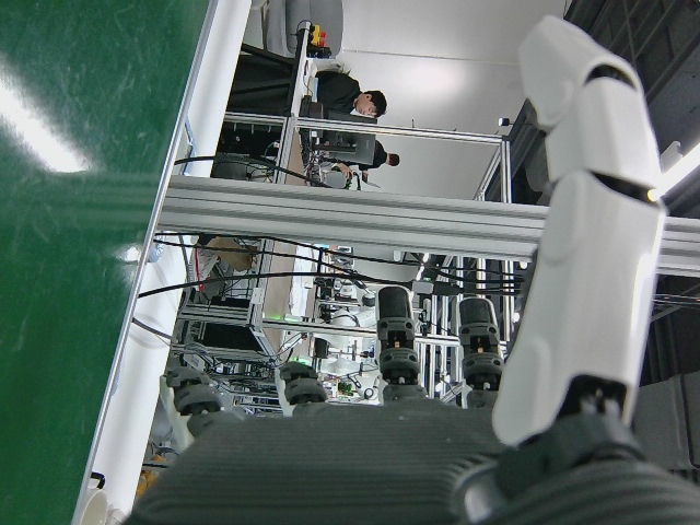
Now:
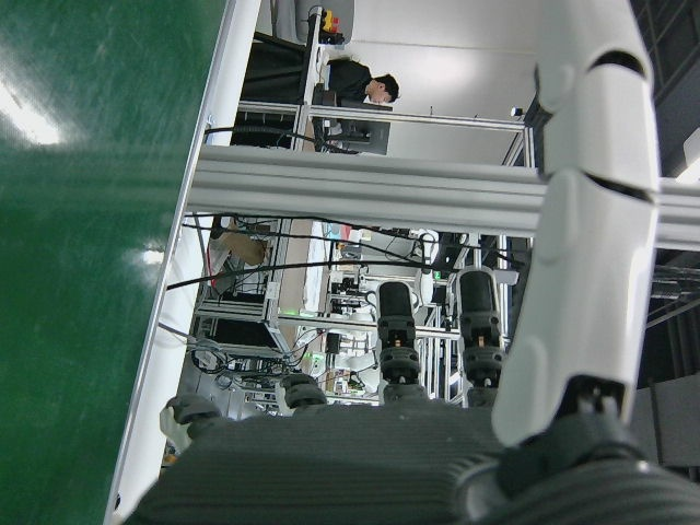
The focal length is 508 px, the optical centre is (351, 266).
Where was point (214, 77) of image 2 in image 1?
[180, 128]
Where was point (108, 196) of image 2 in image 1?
[92, 232]
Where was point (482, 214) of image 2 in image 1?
[407, 235]
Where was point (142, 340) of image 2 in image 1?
[117, 334]
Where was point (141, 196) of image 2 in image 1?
[117, 229]
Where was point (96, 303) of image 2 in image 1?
[82, 306]
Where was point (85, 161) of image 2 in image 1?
[76, 211]
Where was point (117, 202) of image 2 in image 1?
[98, 236]
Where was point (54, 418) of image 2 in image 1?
[52, 383]
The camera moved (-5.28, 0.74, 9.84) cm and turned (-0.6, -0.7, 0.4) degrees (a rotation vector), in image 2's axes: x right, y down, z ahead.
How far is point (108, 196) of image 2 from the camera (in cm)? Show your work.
Same point in image 1: (92, 232)
Lens distortion: small
With the camera's turn undone = (92, 232) rotated by (0.6, 0.7, -0.4) degrees = (99, 229)
Parallax in y = 229 - 196 = 33 px
Pixels from centre = 229 - 266 = -37 px
Depth = (focal length × move down - pixels from centre × move ahead) / parallax = (508 × 0.74 - (-37) × 9.84) / 33 = (375.92 - (-364.08)) / 33 = 740 / 33 = 22.4 cm
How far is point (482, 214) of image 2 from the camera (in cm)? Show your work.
Same point in image 1: (407, 235)
Lens distortion: small
With the camera's turn undone = (407, 235) rotated by (0.6, 0.7, -0.4) degrees = (413, 229)
Parallax in x = 413 - 482 = -69 px
Pixels from centre = 413 - 351 = 62 px
Depth = (focal length × move right - pixels from centre × move ahead) / parallax = (508 × (-5.28) - 62 × 9.84) / (-69) = (-2682.24 - 610.08) / (-69) = -3292.32 / (-69) = 47.7 cm
